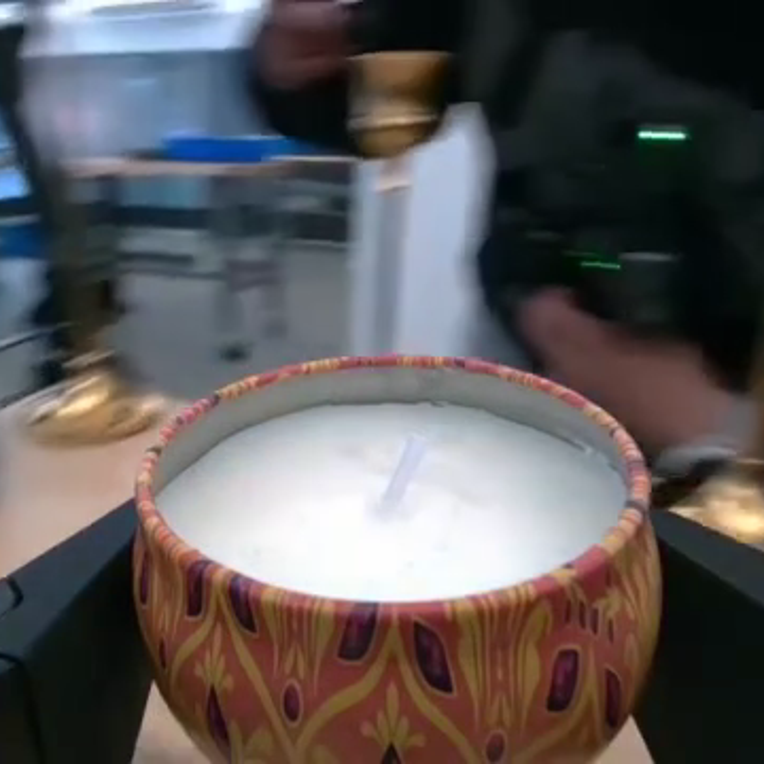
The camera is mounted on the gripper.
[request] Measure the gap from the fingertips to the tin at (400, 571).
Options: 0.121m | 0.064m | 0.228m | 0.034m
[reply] 0.034m
